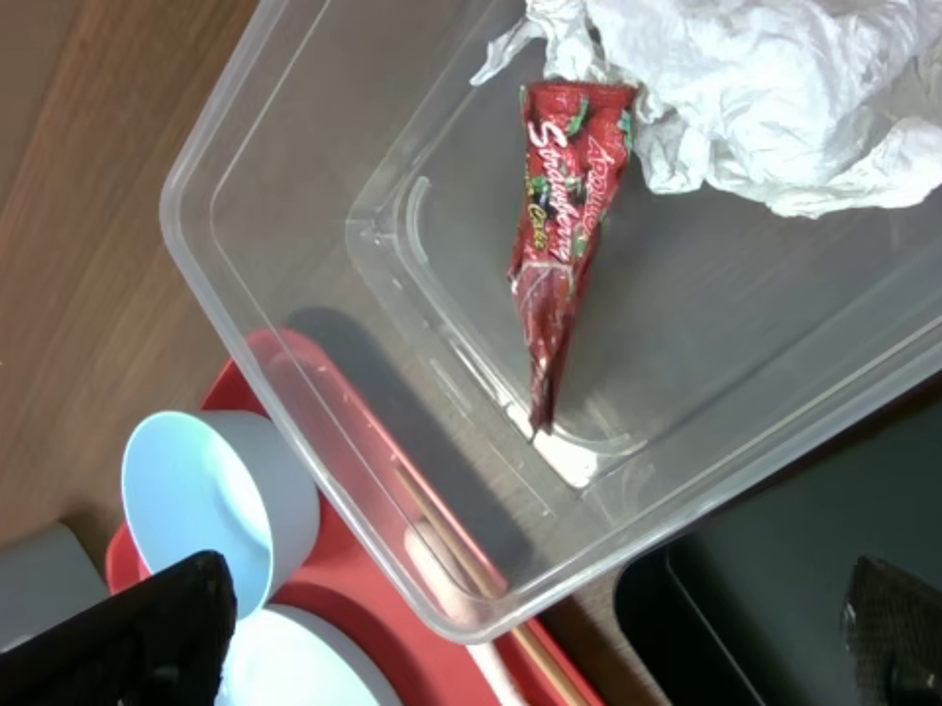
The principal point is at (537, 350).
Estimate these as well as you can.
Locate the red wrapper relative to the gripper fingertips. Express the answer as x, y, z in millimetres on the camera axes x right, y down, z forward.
[14, -118, 129]
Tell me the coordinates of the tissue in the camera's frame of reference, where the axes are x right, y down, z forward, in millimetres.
[66, -58, 147]
